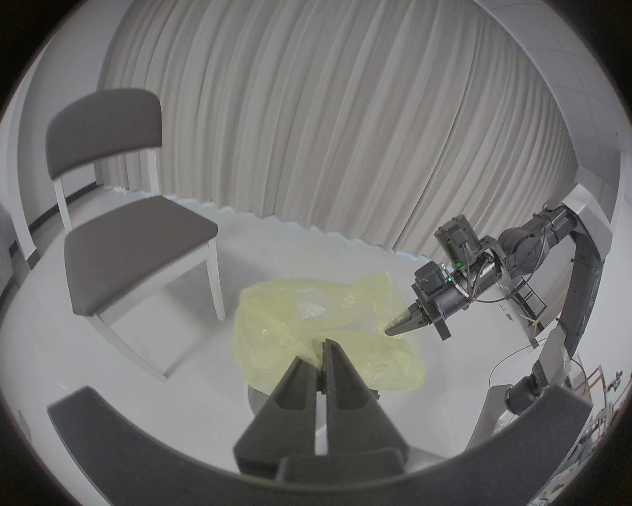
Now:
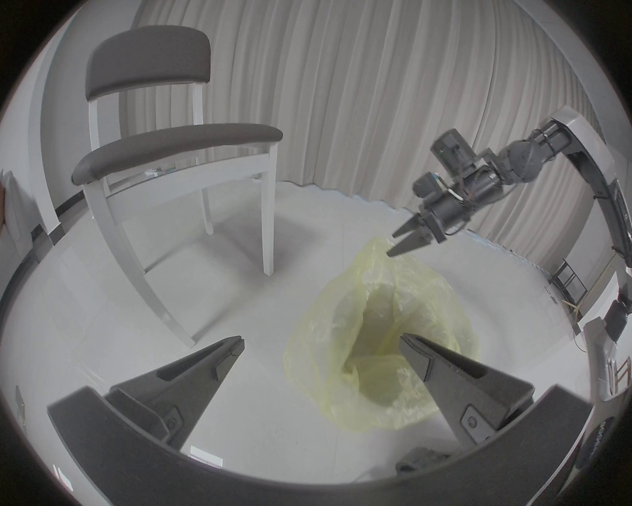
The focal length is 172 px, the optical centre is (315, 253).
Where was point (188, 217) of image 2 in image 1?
hidden
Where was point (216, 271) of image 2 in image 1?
[181, 315]
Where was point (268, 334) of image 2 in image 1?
[221, 368]
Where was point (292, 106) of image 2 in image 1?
[254, 142]
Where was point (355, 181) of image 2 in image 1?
[311, 216]
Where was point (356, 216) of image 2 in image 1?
[308, 252]
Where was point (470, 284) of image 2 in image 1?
hidden
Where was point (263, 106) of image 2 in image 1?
[227, 141]
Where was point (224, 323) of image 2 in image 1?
[189, 359]
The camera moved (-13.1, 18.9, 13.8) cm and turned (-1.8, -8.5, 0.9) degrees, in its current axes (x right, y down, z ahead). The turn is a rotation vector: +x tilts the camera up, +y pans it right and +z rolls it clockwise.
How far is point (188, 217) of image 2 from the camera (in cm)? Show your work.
Match in image 1: hidden, so can't triangulate
Depth ≈ 75.2 cm
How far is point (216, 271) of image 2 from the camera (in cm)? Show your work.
Match in image 1: (181, 315)
Lens distortion: too large to triangulate
Depth ≈ 54.6 cm
